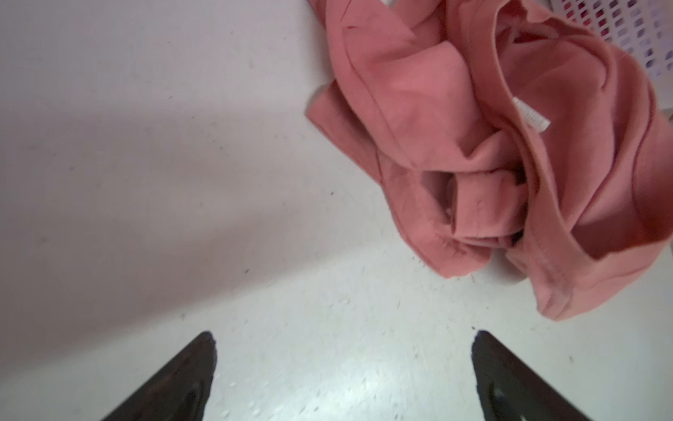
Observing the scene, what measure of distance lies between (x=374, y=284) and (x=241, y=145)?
124mm

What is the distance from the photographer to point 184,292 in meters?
0.15

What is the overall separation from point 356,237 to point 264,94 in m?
0.11

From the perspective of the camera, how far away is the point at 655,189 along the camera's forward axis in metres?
0.16

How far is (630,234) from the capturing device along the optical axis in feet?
0.53

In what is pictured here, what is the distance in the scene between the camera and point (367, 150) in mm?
200

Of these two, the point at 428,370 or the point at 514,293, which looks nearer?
the point at 428,370

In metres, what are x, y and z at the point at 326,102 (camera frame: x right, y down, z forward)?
(-0.007, -0.073, 0.190)

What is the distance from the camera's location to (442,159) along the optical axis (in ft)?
0.56

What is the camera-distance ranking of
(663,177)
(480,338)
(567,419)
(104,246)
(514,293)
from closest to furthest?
(567,419) < (480,338) < (104,246) < (663,177) < (514,293)

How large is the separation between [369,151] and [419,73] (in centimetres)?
6.0

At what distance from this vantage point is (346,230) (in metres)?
0.19

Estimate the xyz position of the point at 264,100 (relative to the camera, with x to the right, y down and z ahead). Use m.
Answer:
(-0.047, -0.067, 0.175)

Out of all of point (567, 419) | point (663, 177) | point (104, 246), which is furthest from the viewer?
point (663, 177)

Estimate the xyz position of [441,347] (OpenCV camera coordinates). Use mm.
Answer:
(80, 97, 210)

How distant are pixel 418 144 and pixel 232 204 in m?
0.12

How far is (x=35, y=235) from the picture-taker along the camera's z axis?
127mm

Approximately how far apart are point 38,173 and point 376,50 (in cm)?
20.0

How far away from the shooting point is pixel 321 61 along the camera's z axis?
7.70 inches

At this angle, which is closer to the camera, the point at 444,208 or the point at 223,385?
the point at 223,385

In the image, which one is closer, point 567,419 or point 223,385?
point 567,419

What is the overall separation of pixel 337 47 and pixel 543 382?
18.7cm

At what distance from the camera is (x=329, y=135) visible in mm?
189
